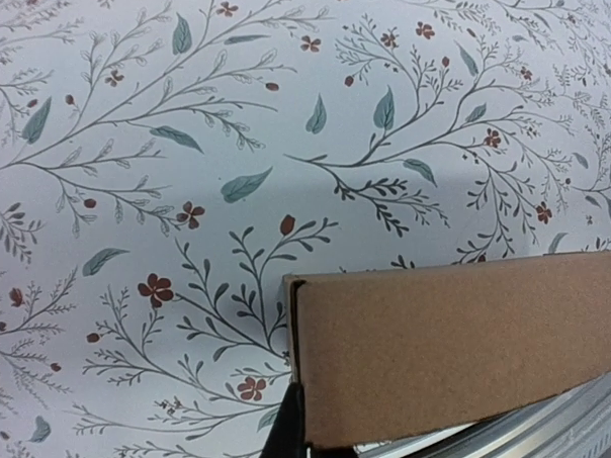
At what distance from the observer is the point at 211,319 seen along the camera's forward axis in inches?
7.13

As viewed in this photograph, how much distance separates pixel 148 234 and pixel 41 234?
7.2cm

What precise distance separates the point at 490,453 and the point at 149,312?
10.53 inches

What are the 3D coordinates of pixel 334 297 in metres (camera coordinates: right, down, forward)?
(0.008, 0.019, 0.096)

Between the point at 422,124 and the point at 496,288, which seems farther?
the point at 422,124

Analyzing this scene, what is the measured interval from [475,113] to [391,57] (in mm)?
74

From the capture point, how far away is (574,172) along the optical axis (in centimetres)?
23.9

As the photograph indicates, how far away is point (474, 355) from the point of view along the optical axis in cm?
8.2

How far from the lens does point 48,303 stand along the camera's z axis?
0.164m

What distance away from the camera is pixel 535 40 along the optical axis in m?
0.245

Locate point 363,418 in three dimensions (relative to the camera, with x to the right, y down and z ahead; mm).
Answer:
(13, 41, 67)

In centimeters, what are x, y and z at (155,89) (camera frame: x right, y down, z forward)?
(-9.1, -8.4, 18.4)

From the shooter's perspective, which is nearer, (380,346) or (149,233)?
(380,346)

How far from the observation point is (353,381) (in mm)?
74

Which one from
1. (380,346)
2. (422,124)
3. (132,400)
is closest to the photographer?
(380,346)

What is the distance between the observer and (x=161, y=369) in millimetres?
173

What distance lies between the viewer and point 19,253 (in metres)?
0.162

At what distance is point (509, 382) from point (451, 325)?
0.079 ft

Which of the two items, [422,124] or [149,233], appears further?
[422,124]

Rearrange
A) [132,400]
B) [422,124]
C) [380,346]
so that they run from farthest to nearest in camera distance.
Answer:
1. [422,124]
2. [132,400]
3. [380,346]

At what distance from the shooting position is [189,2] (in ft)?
0.628

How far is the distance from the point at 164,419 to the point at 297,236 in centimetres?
13.6

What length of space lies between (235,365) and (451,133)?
0.662 feet
